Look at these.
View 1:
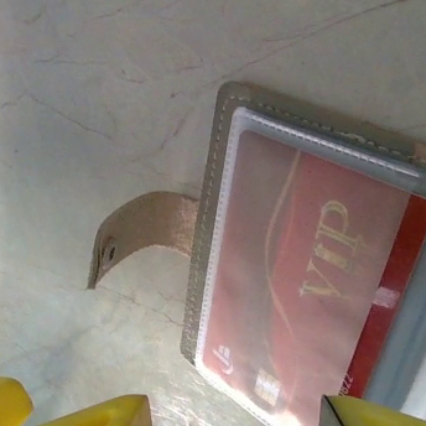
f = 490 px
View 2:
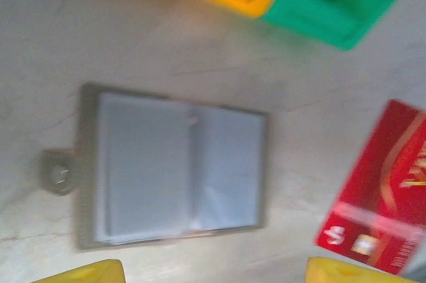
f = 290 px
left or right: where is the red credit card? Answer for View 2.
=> Right
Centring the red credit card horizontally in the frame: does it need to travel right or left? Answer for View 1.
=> Left
